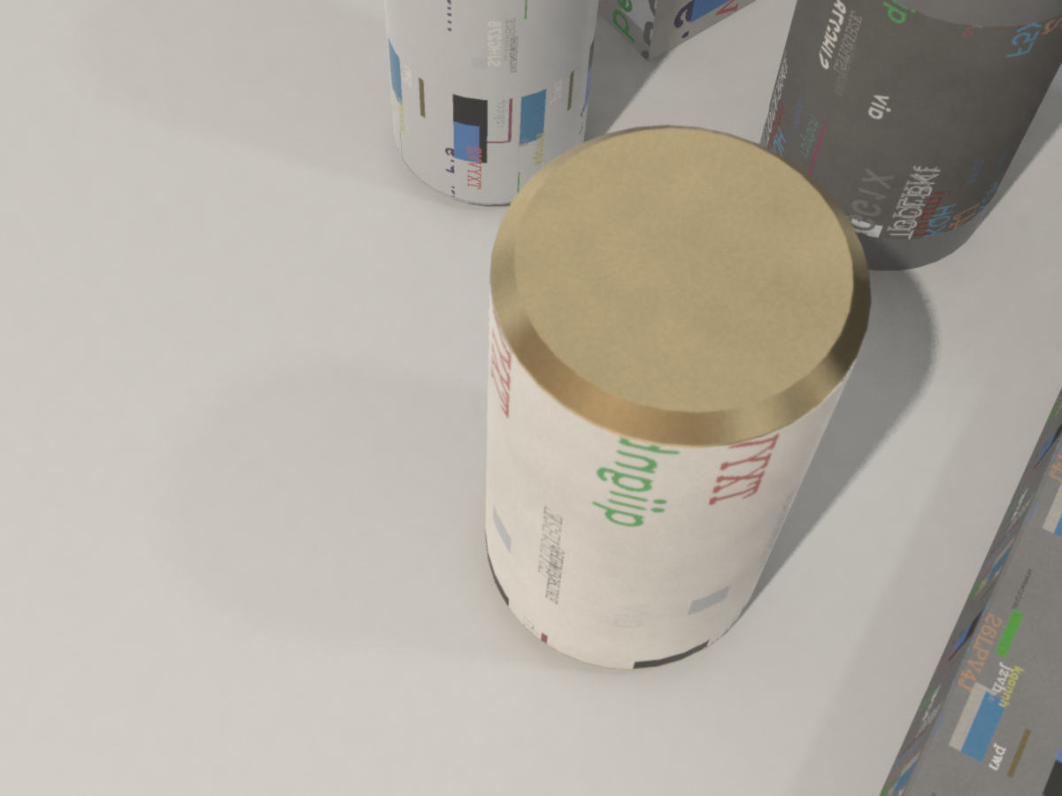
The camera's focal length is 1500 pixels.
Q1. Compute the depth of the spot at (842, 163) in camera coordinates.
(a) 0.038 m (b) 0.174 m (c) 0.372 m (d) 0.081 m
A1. c

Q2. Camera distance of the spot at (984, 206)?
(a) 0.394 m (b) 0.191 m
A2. a

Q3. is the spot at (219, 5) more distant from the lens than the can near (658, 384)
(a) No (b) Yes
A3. b

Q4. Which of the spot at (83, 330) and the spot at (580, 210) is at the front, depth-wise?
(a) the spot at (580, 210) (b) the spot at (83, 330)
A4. a

